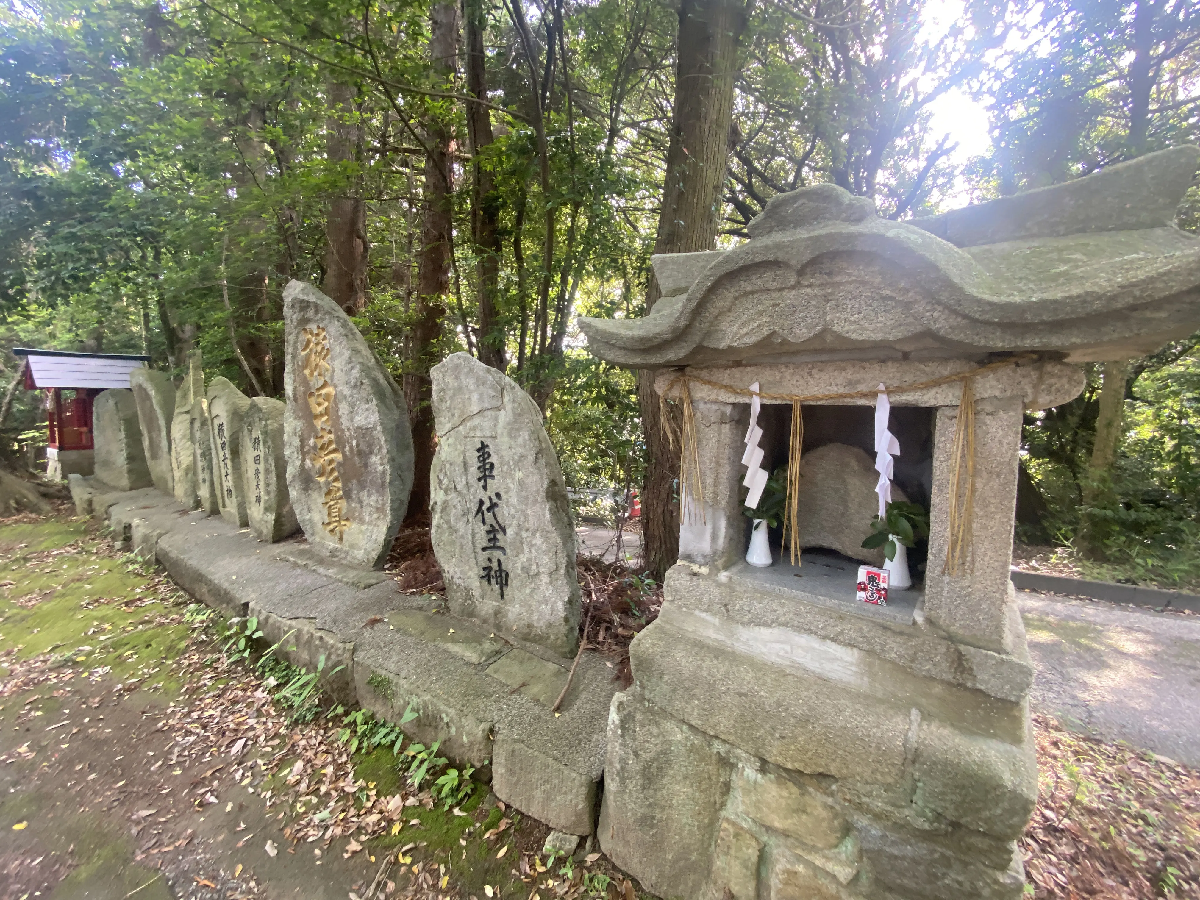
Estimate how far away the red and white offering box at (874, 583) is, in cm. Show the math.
Endpoints: (873, 566), (873, 604)
Physical size ≈ 14.6 cm
Apparent size = 604 - 566 = 38 px
Focal length ≈ 510 px
Distance = focal length × physical size / apparent size = 510 × 14.6 / 38 = 195.9 cm
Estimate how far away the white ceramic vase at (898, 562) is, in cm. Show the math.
Endpoints: (892, 534), (900, 590)
Physical size ≈ 23.5 cm
Apparent size = √((900 - 892)² + (590 - 534)²) = 57 px
Distance = focal length × physical size / apparent size = 510 × 23.5 / 57 = 210.3 cm
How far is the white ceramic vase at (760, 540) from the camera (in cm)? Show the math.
Endpoints: (755, 519), (761, 567)
Physical size ≈ 22.4 cm
Apparent size = √((761 - 755)² + (567 - 519)²) = 48 px
Distance = focal length × physical size / apparent size = 510 × 22.4 / 48 = 238.0 cm
